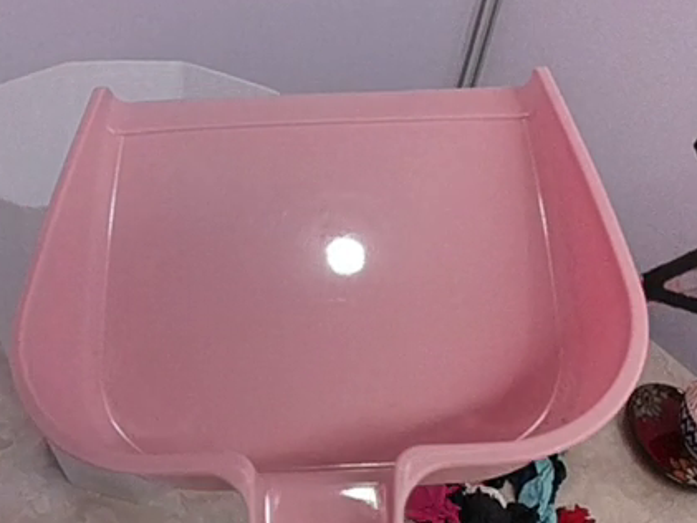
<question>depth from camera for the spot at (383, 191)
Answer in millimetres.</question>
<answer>163 millimetres</answer>
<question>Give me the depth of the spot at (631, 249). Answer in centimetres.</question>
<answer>82.5 centimetres</answer>
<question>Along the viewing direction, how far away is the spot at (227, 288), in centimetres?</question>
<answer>14.9 centimetres</answer>
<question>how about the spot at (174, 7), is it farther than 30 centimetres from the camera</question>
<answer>yep</answer>
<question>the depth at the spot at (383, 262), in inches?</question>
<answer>6.0 inches</answer>
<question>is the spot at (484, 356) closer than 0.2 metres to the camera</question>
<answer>yep</answer>
